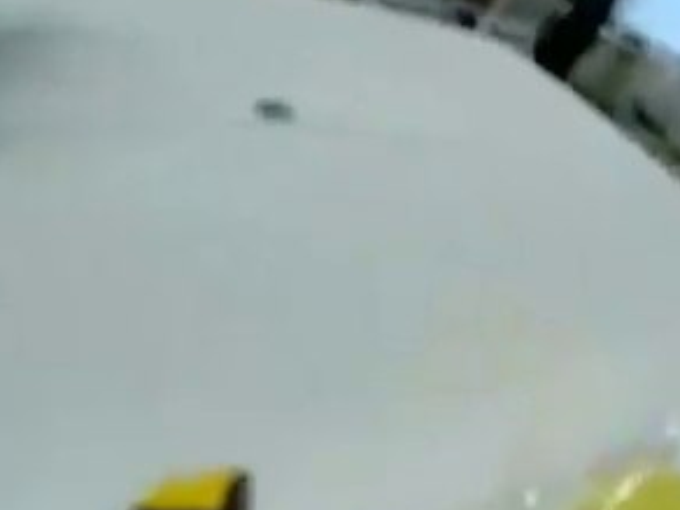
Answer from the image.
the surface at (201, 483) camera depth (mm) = 105
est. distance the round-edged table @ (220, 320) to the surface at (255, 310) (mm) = 21
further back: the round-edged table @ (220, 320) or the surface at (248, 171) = surface at (248, 171)
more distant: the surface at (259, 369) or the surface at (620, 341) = surface at (620, 341)
